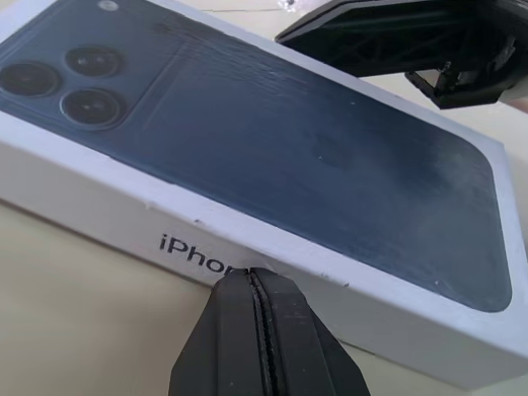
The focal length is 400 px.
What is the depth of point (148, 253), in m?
0.104
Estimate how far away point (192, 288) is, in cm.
11.7
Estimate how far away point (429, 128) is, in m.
0.141
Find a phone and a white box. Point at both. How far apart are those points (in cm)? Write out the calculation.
Phone: at (128, 78), depth ≈ 11.2 cm
White box: at (457, 324), depth ≈ 9.4 cm
Difference in the image plane ≈ 10.5 cm
Depth difference = 11.2 - 9.4 = 1.8 cm
Total distance = sqrt(difference in the image plane^2 + depth difference^2) = sqrt(10.5^2 + 1.8^2) = 10.7 cm
